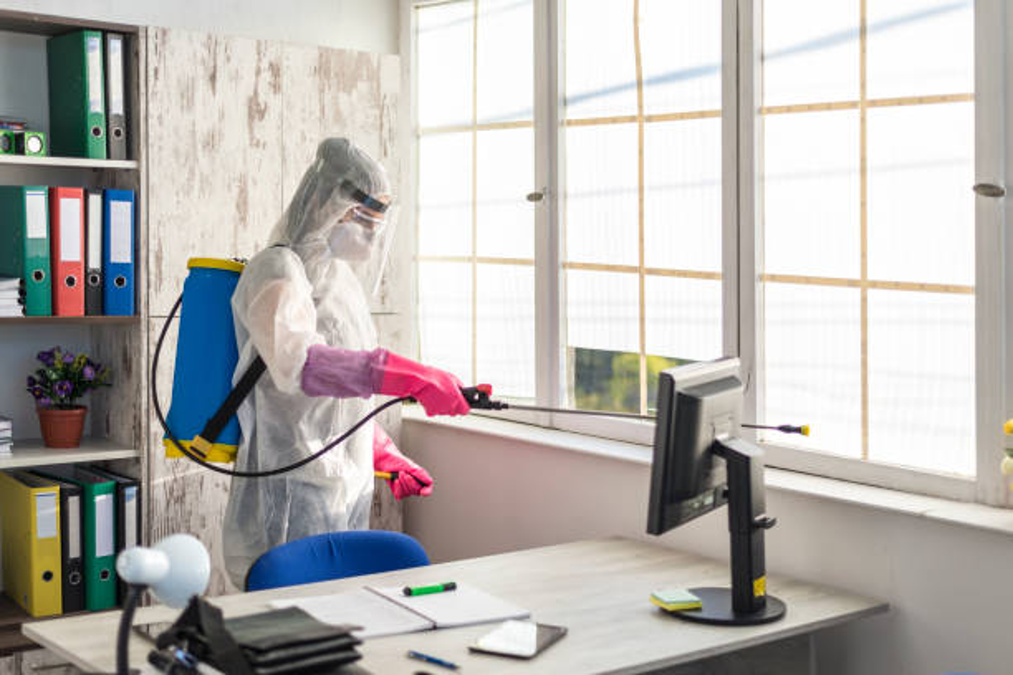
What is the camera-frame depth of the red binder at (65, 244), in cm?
317.6
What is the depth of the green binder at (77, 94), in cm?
323.2
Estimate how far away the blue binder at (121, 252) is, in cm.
325.6
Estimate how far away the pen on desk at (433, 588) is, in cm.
233.5
